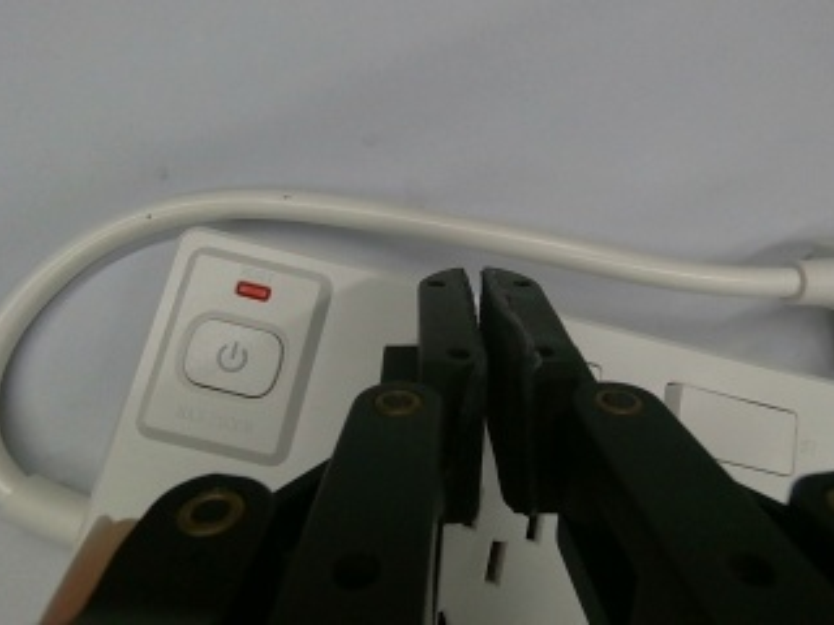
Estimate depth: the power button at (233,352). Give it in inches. Around 4.3in.
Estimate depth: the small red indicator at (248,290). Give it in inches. Around 4.4in.
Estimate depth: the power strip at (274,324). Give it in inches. Around 4.4in.
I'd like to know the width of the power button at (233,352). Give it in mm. 18mm, roughly.
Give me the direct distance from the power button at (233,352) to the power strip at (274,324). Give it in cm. They're about 1.0cm apart.
